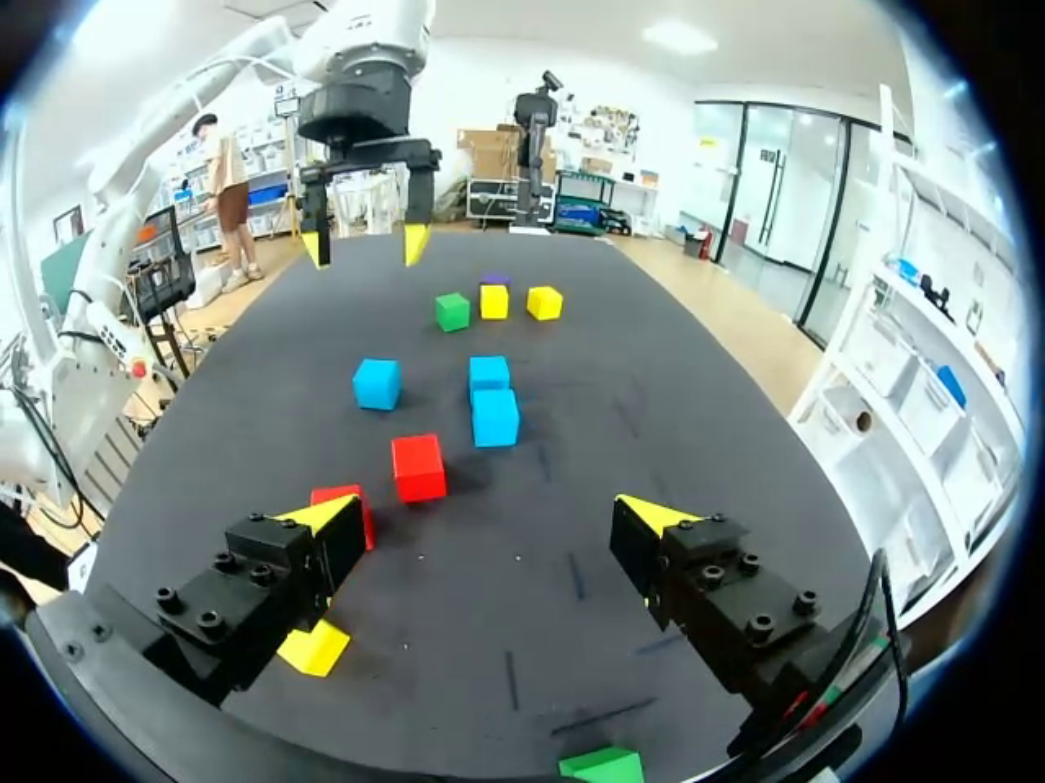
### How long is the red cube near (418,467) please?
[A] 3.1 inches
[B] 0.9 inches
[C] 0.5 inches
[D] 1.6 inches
D

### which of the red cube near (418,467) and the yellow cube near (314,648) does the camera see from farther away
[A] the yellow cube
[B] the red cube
B

